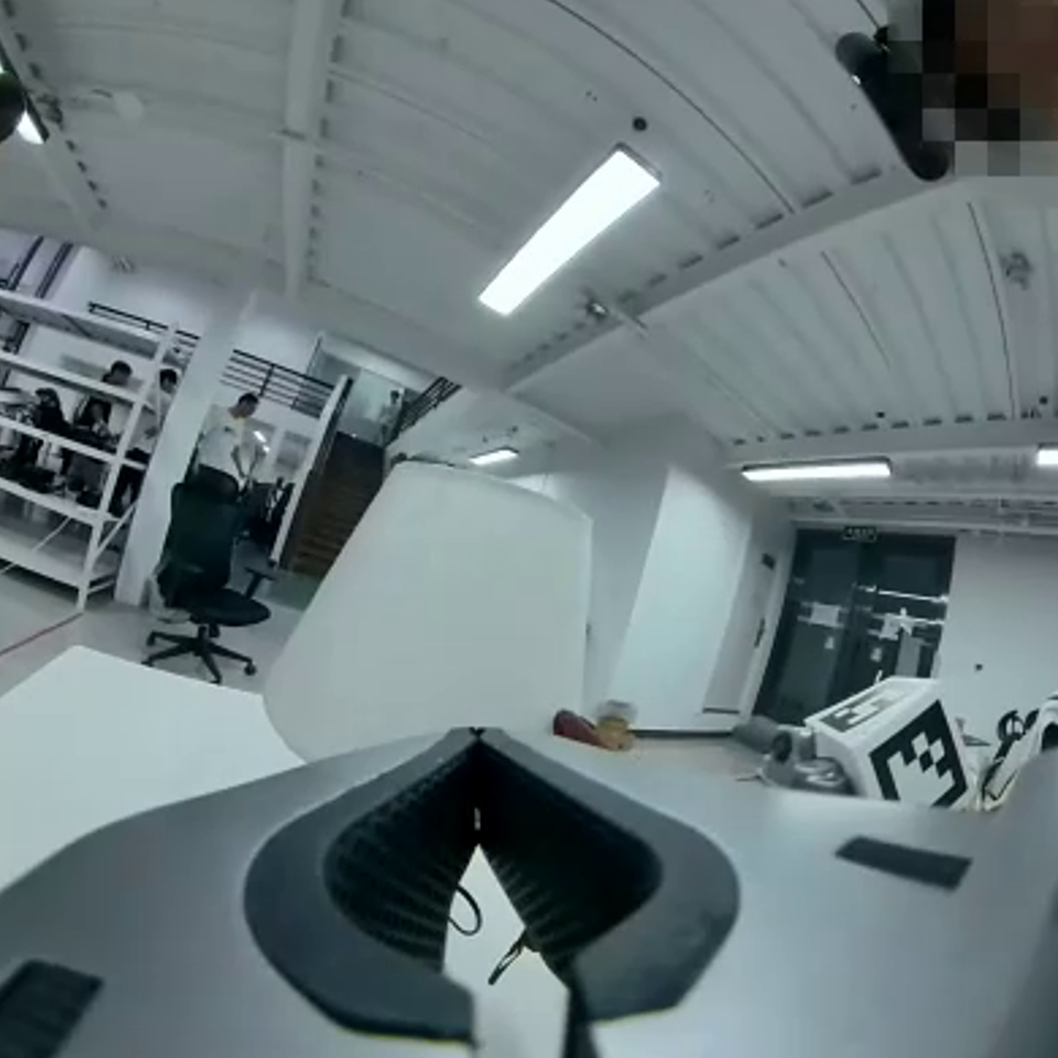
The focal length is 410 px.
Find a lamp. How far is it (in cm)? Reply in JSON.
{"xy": [432, 619], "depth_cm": 20.6}
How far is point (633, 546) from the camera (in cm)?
338.6
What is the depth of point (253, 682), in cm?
222.5
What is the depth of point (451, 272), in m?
2.53
